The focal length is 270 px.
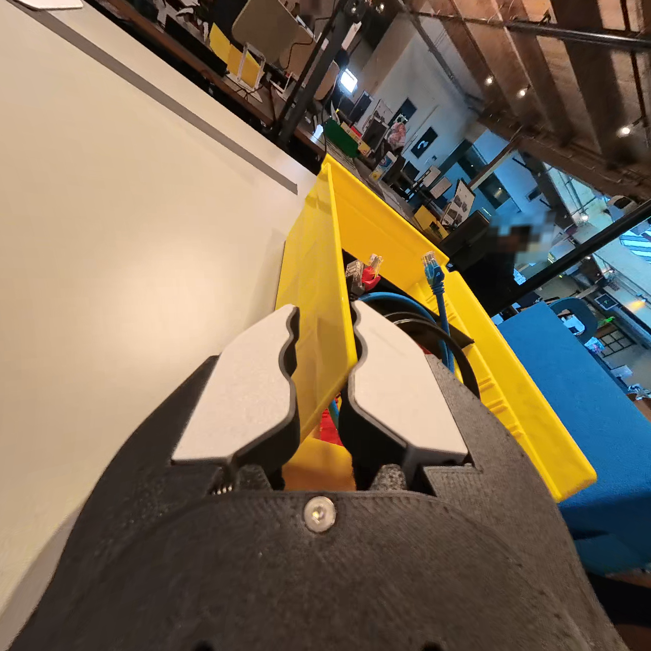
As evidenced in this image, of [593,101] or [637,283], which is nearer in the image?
[593,101]

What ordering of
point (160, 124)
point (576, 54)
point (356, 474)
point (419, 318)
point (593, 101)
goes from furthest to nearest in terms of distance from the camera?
point (593, 101) > point (576, 54) > point (160, 124) > point (419, 318) > point (356, 474)

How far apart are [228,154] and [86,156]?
0.691ft

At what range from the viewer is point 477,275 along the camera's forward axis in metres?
1.816

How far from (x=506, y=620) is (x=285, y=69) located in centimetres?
222.4

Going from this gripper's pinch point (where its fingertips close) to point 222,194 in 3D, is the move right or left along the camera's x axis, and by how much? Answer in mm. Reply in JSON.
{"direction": "left", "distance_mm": 117}

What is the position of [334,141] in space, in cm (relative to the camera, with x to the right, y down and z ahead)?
(6.7, -131.6, 195.4)

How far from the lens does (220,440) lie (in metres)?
0.067

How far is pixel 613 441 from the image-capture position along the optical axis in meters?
0.378

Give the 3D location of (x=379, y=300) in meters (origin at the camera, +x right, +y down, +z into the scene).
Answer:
(0.048, -0.022, 0.240)

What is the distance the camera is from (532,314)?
57.7 centimetres

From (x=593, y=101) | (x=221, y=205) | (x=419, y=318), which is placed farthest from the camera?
(x=593, y=101)

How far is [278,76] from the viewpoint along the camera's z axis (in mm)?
1655

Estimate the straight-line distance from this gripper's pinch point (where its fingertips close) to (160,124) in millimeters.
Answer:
345

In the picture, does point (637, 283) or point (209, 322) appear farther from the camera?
point (637, 283)

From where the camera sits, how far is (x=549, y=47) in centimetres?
411.2

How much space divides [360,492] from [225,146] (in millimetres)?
482

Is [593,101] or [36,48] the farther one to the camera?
[593,101]

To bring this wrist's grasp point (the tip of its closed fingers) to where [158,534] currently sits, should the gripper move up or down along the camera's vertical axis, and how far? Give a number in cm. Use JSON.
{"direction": "down", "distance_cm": 4.5}

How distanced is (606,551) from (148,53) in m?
1.059

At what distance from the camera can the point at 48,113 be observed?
216mm

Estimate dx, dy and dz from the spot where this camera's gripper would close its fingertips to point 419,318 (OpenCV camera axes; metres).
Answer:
(0.083, 0.003, 0.093)

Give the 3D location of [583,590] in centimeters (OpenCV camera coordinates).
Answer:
(4.2, 4.3, 4.4)

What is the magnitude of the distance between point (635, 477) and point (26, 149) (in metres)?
0.689

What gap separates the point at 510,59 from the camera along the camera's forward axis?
4780 millimetres

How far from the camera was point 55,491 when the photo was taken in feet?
0.335

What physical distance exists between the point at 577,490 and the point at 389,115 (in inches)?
215.45
